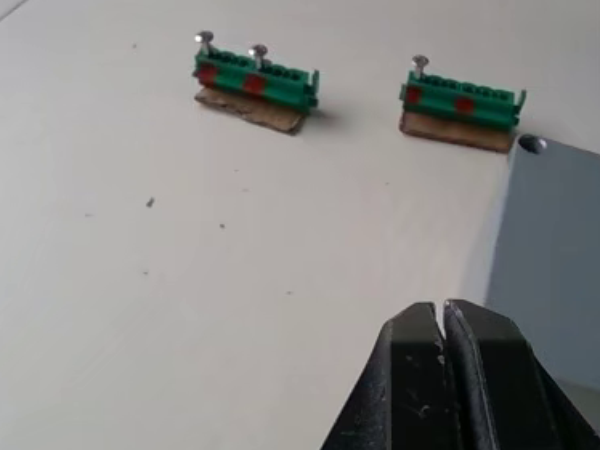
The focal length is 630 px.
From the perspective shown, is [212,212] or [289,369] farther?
[212,212]

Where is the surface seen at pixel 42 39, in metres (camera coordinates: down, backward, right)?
(-0.075, -0.277, -0.103)

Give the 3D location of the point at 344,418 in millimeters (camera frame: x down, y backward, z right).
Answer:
(22, -70, 5)

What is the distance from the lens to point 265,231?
8.67 inches

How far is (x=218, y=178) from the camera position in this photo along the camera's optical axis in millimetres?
234

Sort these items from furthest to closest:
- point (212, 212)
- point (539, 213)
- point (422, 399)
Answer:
point (212, 212), point (539, 213), point (422, 399)

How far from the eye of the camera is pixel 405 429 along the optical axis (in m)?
0.06

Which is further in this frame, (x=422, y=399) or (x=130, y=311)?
(x=130, y=311)

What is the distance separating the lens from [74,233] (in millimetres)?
214

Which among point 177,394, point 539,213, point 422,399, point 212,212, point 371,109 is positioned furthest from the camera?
point 371,109

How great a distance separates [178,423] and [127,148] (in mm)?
109

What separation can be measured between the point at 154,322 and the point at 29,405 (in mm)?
39

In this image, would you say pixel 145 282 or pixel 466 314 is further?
pixel 145 282

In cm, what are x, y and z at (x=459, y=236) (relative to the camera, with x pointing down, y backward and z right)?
(0.4, -22.4, 5.7)

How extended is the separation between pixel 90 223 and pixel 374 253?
94mm

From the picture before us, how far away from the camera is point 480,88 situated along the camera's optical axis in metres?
0.25

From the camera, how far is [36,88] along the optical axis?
0.846 feet

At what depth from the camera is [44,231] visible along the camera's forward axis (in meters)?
0.21

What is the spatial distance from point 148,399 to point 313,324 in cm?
5.2

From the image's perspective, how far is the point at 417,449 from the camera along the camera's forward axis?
61mm

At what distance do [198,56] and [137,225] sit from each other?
7.4 cm

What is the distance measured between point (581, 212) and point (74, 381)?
5.66 inches

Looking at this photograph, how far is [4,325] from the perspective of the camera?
0.626 feet
